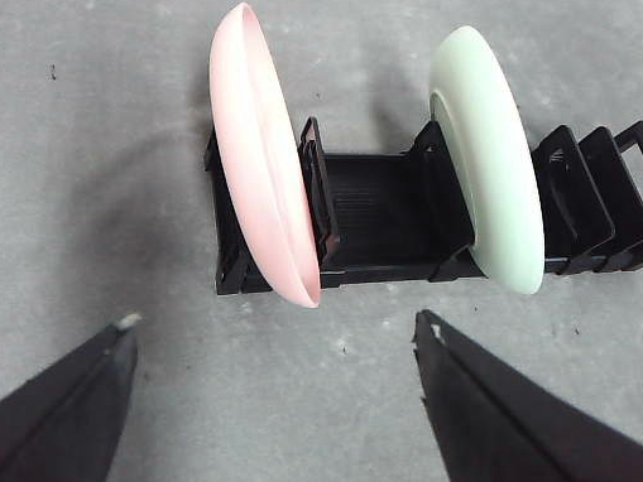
Question: If the gripper wants to line up with the pink plate at (249, 111), which way should it move laterally?
Answer: left

Question: gripper too close to the black rack at (389, 212). which way should it move sideways, left or right?
Answer: left

Question: Is the pink plate at (249, 111) farther from the camera or closer to it than the black rack at (389, 212)?
Answer: closer

Question: If the black rack at (389, 212) were slid to the pink plate at (249, 111), which way would it move in the image, down or up?
Answer: up

